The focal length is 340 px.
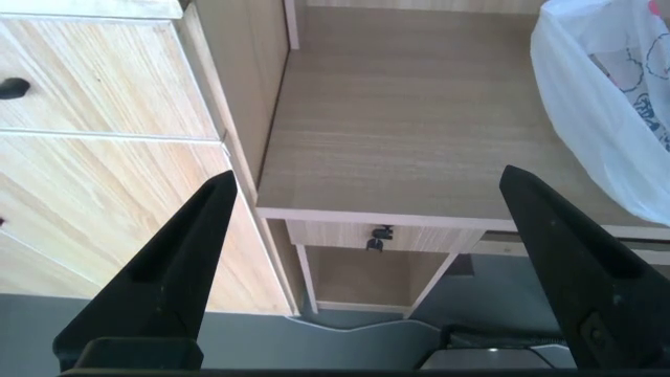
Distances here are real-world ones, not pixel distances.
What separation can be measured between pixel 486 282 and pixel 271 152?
2.948 feet

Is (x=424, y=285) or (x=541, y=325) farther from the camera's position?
(x=541, y=325)

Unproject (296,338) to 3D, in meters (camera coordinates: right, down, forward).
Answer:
(-0.102, 0.409, 0.995)

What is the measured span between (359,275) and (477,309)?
386mm

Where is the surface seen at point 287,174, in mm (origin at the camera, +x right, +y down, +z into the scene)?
(-59, -28, 457)

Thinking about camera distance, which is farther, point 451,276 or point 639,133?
point 451,276

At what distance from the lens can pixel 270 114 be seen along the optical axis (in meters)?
0.499

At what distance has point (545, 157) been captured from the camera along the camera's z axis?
0.479m

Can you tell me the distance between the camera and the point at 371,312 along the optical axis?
1.035m

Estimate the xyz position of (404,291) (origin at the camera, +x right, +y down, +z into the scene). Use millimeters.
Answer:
(200, 264, 959)

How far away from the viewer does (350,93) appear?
1.773 ft

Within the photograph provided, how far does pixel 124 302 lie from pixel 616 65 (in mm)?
700

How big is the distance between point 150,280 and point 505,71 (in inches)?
25.15

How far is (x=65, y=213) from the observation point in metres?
0.507

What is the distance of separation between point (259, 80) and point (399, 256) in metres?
0.721

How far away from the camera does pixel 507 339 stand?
0.997m

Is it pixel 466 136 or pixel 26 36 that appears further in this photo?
pixel 466 136

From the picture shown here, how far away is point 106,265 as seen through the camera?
69.5 centimetres

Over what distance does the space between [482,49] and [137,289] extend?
674mm

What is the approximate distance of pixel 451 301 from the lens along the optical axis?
1.056 metres

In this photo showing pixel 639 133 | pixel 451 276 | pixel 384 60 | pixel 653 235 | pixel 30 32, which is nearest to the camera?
pixel 30 32

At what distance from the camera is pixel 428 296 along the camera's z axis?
1.063m

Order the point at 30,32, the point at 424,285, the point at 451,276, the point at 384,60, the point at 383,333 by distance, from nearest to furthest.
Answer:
the point at 30,32 < the point at 384,60 < the point at 424,285 < the point at 383,333 < the point at 451,276
